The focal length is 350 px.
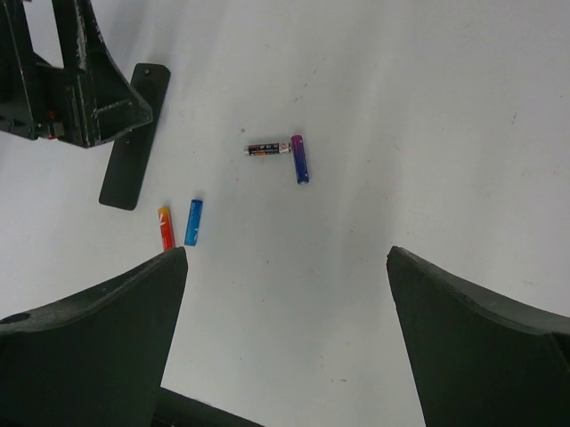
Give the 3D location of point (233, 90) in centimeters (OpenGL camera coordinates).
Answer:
(-5.3, 12.1, -33.5)

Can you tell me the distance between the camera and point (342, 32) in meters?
0.32

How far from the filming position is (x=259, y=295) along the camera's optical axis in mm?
303

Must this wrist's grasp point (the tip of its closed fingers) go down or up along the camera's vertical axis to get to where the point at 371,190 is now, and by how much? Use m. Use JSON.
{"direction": "up", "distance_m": 0.038}

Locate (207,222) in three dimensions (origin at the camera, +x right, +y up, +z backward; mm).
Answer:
(-75, -7, -324)

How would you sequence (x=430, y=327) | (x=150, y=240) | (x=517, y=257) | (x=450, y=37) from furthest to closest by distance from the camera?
(x=150, y=240) → (x=450, y=37) → (x=517, y=257) → (x=430, y=327)

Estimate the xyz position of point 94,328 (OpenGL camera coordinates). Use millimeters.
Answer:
(-46, -27, -81)

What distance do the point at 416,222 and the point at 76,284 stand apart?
334 mm

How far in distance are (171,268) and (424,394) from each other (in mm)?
99

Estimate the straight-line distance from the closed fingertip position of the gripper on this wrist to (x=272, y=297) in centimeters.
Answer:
16.0

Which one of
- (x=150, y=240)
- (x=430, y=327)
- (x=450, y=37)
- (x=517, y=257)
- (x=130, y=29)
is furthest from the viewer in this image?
(x=130, y=29)

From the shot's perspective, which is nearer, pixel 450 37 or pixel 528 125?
pixel 528 125

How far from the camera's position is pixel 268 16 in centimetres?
33.6

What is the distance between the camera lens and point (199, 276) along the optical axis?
31.9 centimetres

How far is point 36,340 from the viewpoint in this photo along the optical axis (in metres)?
0.06

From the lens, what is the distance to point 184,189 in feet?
1.10

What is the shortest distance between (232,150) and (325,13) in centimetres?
15.4

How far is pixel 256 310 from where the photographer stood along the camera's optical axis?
0.991ft

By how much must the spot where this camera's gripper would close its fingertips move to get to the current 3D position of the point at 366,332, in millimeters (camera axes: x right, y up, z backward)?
(63, -76, -128)

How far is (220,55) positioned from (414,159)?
0.21 meters

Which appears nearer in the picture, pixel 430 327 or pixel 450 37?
pixel 430 327

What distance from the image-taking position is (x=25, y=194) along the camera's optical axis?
1.257ft

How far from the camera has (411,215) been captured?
280mm

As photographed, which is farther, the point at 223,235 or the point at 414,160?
the point at 223,235

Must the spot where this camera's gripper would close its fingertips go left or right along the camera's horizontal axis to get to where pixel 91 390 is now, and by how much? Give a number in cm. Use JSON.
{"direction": "left", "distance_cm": 4.5}

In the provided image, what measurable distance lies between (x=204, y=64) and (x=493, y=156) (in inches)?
10.94

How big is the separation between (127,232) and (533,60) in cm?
38.6
